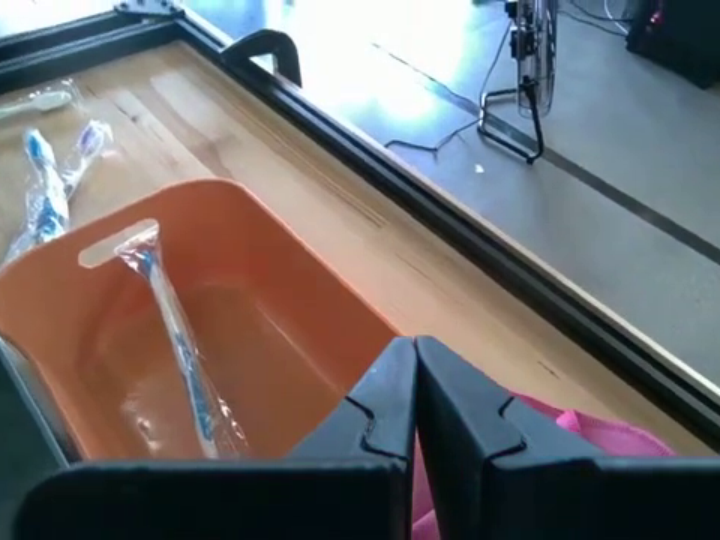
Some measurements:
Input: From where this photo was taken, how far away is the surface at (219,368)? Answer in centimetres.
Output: roughly 30.1 cm
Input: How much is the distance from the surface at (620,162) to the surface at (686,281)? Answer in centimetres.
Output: roughly 57.8 cm
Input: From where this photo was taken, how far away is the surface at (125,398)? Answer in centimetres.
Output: roughly 28.4 cm
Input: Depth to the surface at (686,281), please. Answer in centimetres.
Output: roughly 145.9 cm
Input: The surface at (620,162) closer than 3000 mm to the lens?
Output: yes
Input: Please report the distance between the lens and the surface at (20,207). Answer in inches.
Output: roughly 15.1 in
